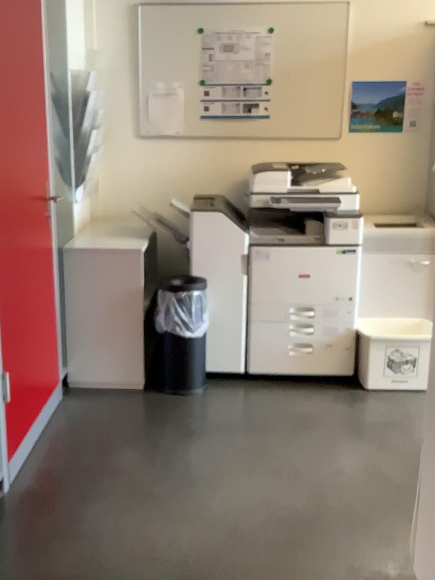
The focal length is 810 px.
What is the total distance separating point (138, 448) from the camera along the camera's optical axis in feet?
11.9

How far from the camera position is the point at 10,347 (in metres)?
3.36

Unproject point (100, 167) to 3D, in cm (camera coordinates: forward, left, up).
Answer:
(482, 70, 73)

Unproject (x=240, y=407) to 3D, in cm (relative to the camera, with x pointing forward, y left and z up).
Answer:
(414, -11, -60)

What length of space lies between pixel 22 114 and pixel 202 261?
4.42ft

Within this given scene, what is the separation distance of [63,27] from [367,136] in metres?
1.85

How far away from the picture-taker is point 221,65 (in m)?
4.71

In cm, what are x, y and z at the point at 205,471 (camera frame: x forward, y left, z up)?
(342, 5, -77)

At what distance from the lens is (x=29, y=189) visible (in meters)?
3.44

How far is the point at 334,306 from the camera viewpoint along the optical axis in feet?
14.4

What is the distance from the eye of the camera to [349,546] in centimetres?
286

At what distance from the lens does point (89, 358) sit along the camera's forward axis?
426 cm

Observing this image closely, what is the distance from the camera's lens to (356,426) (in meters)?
3.93

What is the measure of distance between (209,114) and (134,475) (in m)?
2.32

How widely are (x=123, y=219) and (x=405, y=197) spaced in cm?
168

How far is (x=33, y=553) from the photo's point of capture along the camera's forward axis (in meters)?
2.76

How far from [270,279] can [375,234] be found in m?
0.63
